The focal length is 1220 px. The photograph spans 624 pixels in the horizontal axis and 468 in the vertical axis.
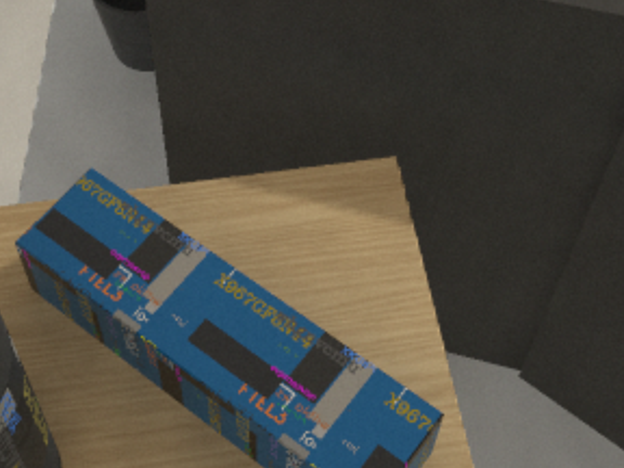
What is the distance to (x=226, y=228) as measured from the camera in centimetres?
54.8

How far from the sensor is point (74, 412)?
50.3 cm

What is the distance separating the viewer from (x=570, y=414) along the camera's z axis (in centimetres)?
82.3

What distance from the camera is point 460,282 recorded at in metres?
0.76

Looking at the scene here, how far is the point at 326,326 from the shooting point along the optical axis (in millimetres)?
526

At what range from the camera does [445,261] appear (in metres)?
0.74

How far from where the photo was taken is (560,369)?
2.582 feet
